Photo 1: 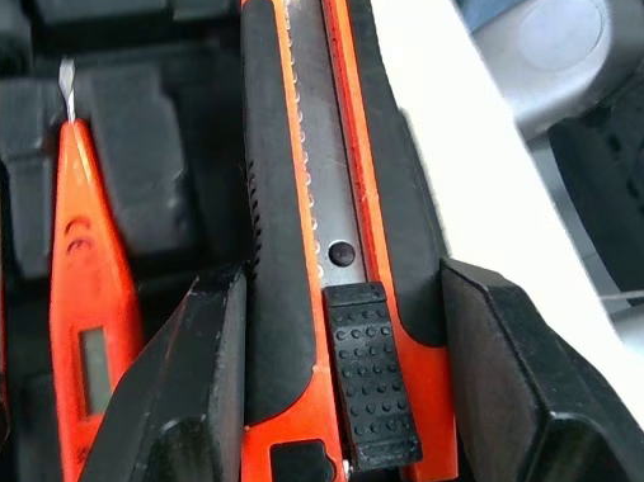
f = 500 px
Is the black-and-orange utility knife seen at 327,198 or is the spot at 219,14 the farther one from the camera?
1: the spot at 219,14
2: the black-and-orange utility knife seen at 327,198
1: the spot at 219,14
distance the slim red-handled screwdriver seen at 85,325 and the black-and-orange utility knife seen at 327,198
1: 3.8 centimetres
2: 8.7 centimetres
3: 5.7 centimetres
3: 5.7 centimetres
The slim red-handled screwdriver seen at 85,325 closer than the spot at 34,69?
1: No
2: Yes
2: Yes
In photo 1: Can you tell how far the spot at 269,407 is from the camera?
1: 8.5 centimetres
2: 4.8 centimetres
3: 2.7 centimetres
1: 8.5 centimetres
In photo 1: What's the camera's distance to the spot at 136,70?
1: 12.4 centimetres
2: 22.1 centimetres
1: 12.4 centimetres
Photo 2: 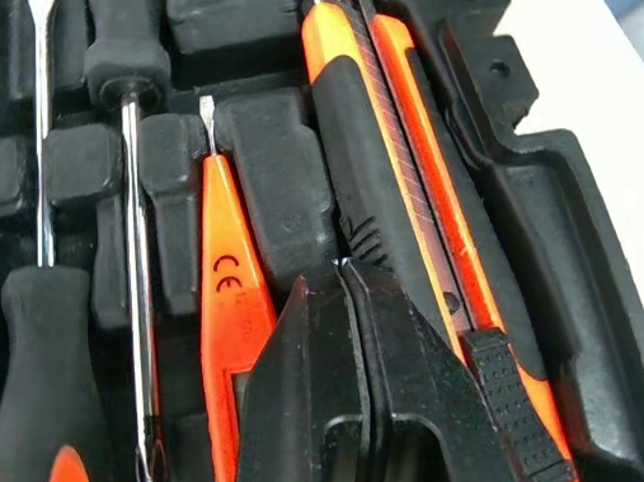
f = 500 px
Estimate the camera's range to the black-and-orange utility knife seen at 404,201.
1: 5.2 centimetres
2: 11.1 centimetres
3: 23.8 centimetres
2: 11.1 centimetres
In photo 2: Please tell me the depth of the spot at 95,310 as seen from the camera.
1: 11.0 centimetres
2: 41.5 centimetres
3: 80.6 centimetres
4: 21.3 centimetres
1: 11.0 centimetres
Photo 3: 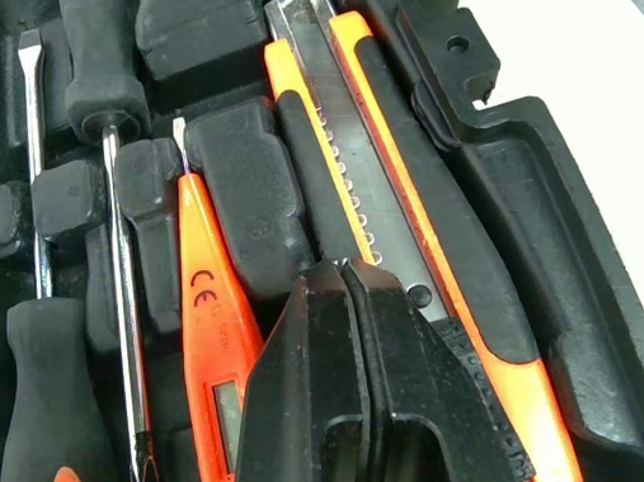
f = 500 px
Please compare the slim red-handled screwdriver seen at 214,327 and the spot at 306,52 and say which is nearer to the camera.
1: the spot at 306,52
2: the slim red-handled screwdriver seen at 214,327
2: the slim red-handled screwdriver seen at 214,327
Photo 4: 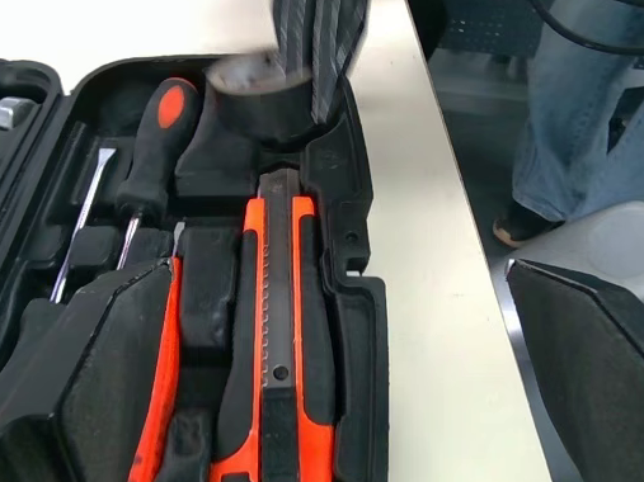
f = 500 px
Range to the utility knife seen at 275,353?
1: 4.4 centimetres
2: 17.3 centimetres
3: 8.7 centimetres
2: 17.3 centimetres
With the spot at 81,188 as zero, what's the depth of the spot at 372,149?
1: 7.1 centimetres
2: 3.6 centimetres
2: 3.6 centimetres
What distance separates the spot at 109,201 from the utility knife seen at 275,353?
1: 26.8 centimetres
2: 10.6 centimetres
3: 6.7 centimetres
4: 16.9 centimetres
2: 10.6 centimetres
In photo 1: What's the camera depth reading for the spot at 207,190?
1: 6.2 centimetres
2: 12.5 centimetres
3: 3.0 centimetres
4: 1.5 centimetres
2: 12.5 centimetres
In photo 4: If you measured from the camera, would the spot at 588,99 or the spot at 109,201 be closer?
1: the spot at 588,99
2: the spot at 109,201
2: the spot at 109,201
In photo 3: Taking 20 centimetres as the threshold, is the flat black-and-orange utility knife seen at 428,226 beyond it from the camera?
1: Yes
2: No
2: No
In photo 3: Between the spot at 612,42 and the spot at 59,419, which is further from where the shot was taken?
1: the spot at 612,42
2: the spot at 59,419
1: the spot at 612,42
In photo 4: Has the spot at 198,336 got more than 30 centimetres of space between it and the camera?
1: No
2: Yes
1: No
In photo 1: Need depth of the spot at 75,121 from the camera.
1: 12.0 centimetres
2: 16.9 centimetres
1: 12.0 centimetres
